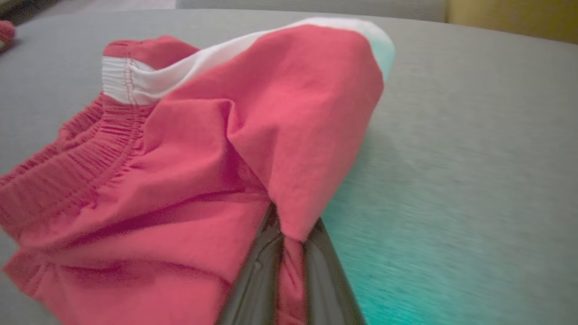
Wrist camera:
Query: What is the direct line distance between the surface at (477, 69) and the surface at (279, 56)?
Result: 17.6 cm
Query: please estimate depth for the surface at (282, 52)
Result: 8.9 cm
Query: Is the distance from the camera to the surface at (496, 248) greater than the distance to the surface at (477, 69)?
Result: No
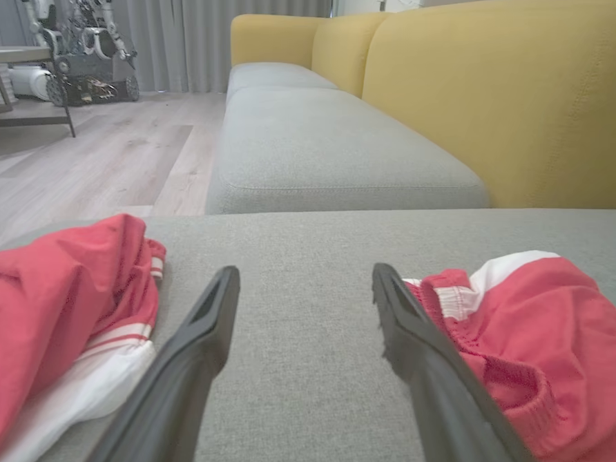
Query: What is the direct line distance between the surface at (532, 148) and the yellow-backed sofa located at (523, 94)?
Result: 10.9 cm
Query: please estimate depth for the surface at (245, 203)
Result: 59.5 cm
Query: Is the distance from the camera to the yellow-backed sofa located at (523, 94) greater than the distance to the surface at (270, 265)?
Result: Yes
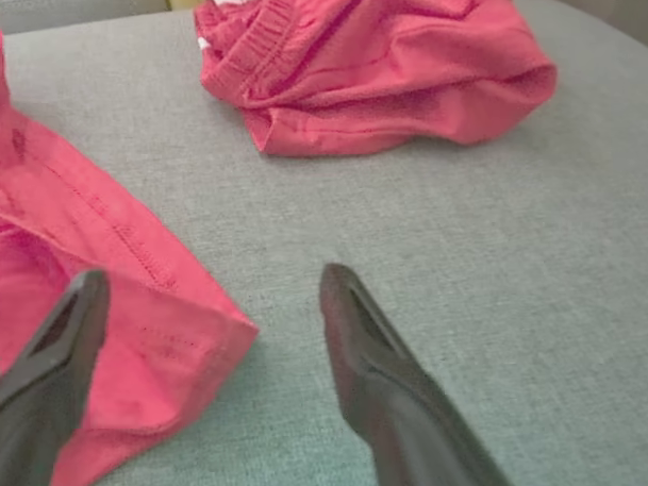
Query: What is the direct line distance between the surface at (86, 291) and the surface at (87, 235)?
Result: 10.1 cm
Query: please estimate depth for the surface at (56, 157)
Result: 20.6 cm
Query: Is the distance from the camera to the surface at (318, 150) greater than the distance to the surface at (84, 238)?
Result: Yes
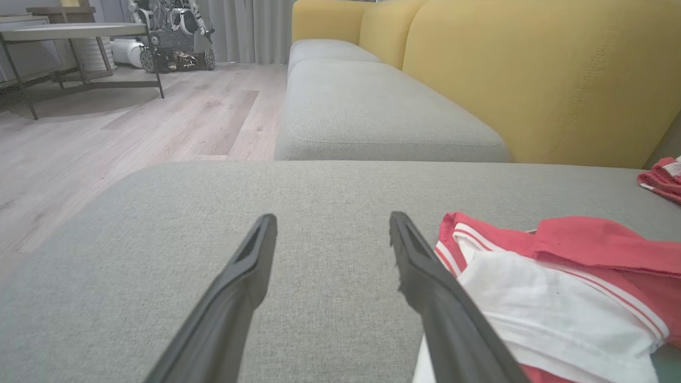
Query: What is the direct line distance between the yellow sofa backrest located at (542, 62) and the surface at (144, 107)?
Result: 205.3 cm
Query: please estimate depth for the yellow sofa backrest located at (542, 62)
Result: 66.3 cm
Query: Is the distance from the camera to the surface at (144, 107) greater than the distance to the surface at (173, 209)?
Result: Yes
